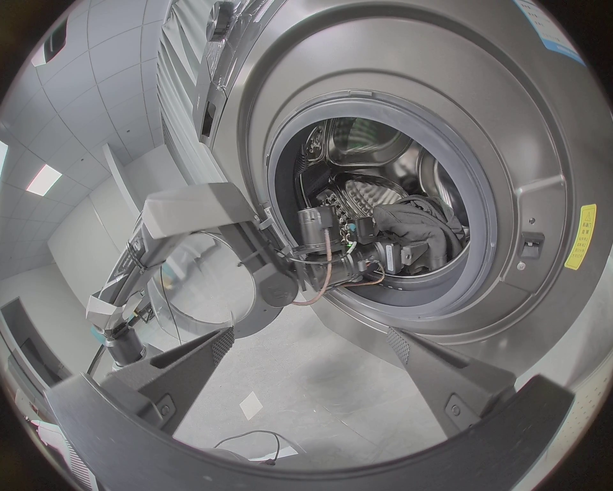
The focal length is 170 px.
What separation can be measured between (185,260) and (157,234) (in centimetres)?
21.1

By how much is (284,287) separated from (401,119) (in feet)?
0.73

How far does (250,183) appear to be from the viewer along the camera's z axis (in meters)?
0.31

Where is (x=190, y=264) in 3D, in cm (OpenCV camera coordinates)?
(-28.3, 4.9, 34.9)

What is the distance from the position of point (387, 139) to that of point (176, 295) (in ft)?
2.23

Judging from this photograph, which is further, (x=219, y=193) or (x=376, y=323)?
(x=376, y=323)

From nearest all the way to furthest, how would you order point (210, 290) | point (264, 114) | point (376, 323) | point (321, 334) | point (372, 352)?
point (264, 114) → point (376, 323) → point (210, 290) → point (372, 352) → point (321, 334)

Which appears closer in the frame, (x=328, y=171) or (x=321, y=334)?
(x=328, y=171)

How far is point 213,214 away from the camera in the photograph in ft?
0.59

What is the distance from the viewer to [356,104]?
10.1cm

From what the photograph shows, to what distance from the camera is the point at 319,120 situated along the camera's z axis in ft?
0.43

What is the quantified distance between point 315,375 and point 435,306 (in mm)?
498

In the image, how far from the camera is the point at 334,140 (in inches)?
17.45

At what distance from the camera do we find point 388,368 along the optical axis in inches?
15.53

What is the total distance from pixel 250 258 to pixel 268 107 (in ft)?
0.62

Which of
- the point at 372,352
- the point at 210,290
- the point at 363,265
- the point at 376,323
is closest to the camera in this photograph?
the point at 363,265

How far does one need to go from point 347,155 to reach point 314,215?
1.108ft

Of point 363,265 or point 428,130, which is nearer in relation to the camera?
point 428,130

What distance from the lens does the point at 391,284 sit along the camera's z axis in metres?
0.29

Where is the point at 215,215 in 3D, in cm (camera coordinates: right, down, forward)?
(-11.0, -3.4, 18.2)

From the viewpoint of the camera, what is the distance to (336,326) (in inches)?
20.26

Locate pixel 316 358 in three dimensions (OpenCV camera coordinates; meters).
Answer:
(0.034, 0.418, 0.537)

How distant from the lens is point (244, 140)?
0.23 m
